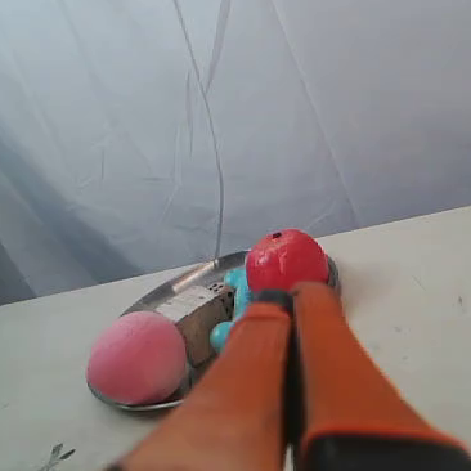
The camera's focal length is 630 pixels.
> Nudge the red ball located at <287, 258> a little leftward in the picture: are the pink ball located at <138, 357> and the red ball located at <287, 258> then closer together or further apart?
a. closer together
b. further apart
a
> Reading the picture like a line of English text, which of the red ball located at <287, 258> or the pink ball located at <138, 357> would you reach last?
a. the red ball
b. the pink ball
a
